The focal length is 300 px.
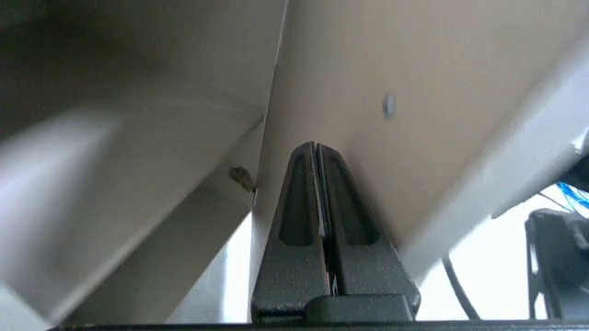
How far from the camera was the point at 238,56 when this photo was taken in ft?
1.474

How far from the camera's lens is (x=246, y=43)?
1.433ft

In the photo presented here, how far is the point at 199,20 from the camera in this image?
0.432m

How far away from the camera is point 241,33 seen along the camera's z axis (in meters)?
0.432
